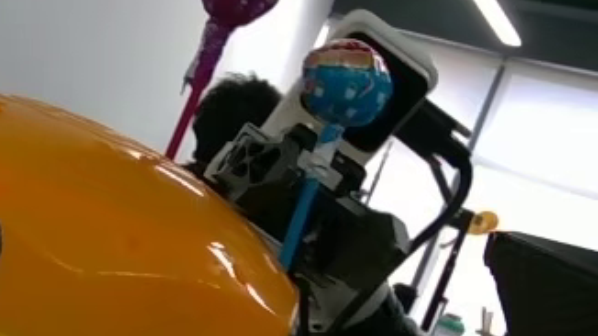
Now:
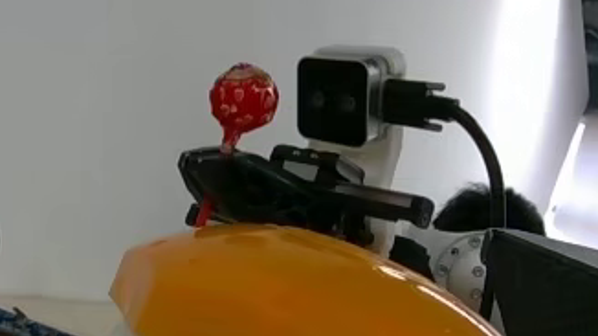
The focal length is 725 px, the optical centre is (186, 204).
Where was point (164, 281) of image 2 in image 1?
out of view
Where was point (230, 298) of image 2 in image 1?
out of view
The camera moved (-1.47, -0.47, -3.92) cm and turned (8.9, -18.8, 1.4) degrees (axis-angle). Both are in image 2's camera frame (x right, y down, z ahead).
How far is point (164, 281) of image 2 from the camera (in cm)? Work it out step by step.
Match in image 1: out of view, so can't triangulate
Estimated depth ≈ 20.1 cm
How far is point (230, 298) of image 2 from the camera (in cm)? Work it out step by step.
Match in image 1: out of view, so can't triangulate
Estimated depth ≈ 18.8 cm
